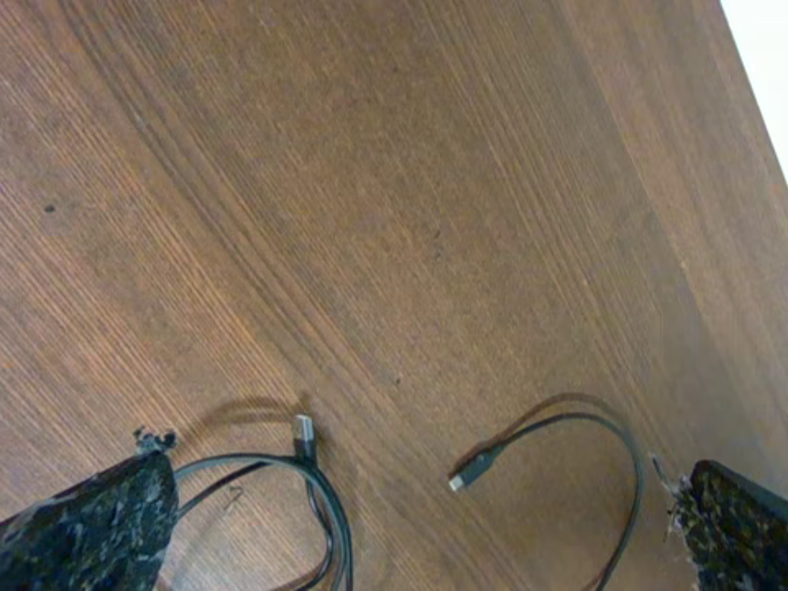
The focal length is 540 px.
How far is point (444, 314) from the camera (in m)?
0.328
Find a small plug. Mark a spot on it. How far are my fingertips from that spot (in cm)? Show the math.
Where the fingertips would meet: at (436, 485), depth ~ 9.5 cm
Small plug: at (470, 470), depth ~ 33.8 cm
Ahead = object depth - fingertip depth = 33.8 - 9.5 = 24.3 cm
Right of the fingertips ~ 1.9 cm
Down from the fingertips ~ 7.6 cm
Total distance = sqrt(ahead**2 + right**2 + down**2) = sqrt(24.3**2 + 1.9**2 + 7.6**2) = 25.5 cm
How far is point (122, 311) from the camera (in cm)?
25.4
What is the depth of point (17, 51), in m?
0.234
